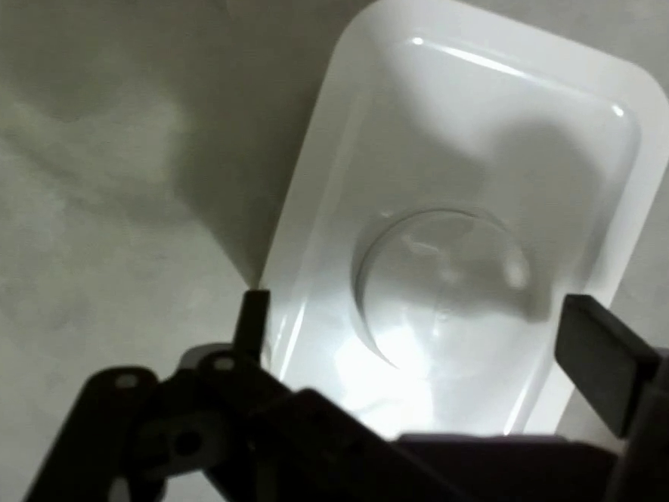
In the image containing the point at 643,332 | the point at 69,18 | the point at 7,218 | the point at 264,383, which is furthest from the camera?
the point at 643,332

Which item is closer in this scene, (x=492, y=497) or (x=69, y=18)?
(x=492, y=497)

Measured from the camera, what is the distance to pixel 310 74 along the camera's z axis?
1.017ft

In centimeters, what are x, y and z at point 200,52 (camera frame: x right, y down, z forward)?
(-7.4, -10.9, 30.3)

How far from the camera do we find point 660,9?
318mm

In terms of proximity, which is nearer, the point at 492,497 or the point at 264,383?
the point at 492,497

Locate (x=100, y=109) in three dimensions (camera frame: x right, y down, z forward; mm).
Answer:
(-131, -79, 306)

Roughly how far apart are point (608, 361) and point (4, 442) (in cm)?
36.1

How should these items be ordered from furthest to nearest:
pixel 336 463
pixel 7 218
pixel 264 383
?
1. pixel 7 218
2. pixel 264 383
3. pixel 336 463

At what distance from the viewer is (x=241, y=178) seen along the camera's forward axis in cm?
32.1

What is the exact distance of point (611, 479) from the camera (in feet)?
0.252

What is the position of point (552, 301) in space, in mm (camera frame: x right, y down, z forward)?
(76, 17, 195)

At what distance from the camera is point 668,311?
0.363 metres

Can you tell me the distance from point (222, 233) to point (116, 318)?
0.277 ft

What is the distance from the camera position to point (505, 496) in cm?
8.4

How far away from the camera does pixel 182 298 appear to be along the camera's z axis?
13.21 inches

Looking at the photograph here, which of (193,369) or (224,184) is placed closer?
(193,369)

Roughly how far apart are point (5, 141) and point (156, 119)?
8.5cm

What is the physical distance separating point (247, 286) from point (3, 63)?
182 mm

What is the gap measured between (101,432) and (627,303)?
0.349 meters

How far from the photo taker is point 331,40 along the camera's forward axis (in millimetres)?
307

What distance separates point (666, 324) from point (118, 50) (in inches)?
14.68

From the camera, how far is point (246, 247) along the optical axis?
331 millimetres
